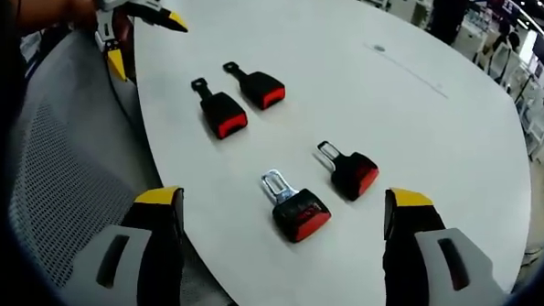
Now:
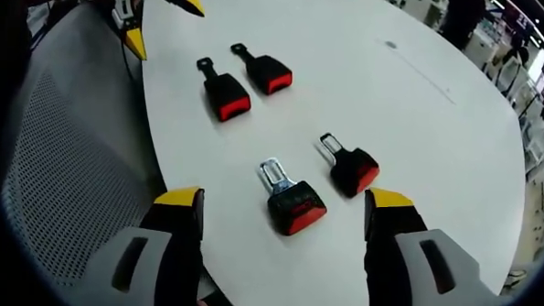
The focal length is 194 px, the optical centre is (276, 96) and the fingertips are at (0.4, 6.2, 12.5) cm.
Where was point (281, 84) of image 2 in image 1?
[275, 98]
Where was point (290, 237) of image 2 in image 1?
[297, 244]
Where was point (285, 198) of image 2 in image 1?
[289, 207]
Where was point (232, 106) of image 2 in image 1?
[229, 123]
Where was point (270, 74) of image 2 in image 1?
[263, 89]
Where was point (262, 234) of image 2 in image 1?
[270, 243]
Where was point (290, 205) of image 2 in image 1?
[294, 213]
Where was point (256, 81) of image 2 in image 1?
[250, 97]
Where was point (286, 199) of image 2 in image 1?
[290, 208]
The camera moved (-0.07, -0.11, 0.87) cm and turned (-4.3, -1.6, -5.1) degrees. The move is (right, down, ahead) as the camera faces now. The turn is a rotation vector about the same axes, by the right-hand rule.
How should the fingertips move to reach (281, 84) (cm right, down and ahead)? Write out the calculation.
In image 1: (275, 98)
Lens distortion: small
Corrected for the turn = (275, 98) rotated by (4.3, 1.6, 5.1) degrees = (281, 84)
Disparity in x = 281 − 281 = 0 px, too small to triangulate
Depth by eye ≈ 30.9 cm
Right of the camera = (x − centre x) × depth / focal length = (281 − 276) × 30.9 / 194 = 0.8 cm
Down from the camera = (y − centre y) × depth / focal length = (84 − 96) × 30.9 / 194 = -1.9 cm
From the fingertips = (right, down, depth) − fingertips = (0.8, -1.9, 30.9) − (0.4, 6.2, 12.5) = (0.4, -8.1, 18.4) cm
Between the fingers? no
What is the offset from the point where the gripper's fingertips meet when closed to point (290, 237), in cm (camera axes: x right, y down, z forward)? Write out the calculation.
In image 1: (297, 244)
Lens distortion: too large to triangulate
Depth by eye ≈ 17.0 cm
Right of the camera ≈ 1.5 cm
Down from the camera ≈ 15.3 cm
From the fingertips = (right, down, depth) − fingertips = (1.5, 15.3, 17.0) − (0.4, 6.2, 12.5) = (1.1, 9.1, 4.5) cm
Between the fingers? no
